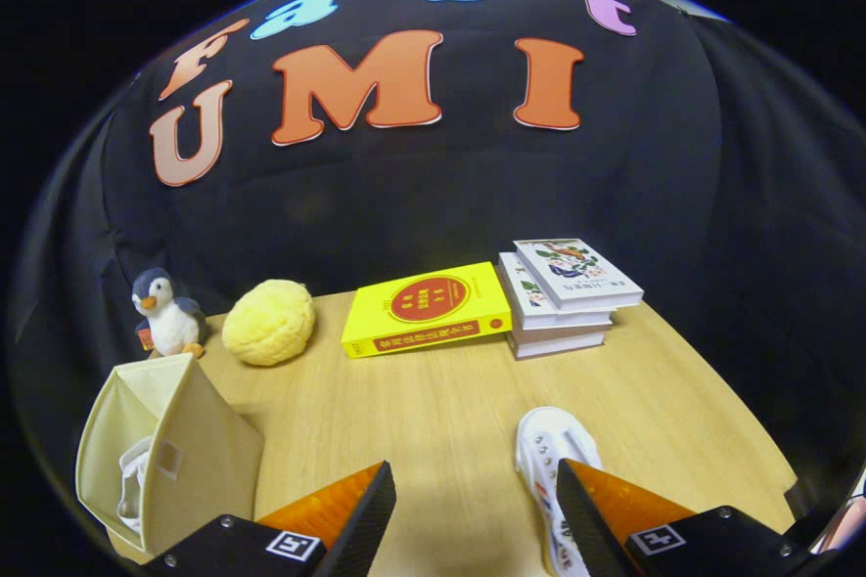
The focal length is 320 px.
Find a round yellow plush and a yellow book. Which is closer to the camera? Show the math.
Round yellow plush: at (268, 326), depth ≈ 41.7 cm
Yellow book: at (446, 306), depth ≈ 50.4 cm
Comparison: 41.7 < 50.4
Closer to the camera: round yellow plush
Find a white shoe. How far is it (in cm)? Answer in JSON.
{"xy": [551, 438], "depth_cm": 29.9}
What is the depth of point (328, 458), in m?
0.341
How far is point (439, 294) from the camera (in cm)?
53.4
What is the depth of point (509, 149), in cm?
56.9
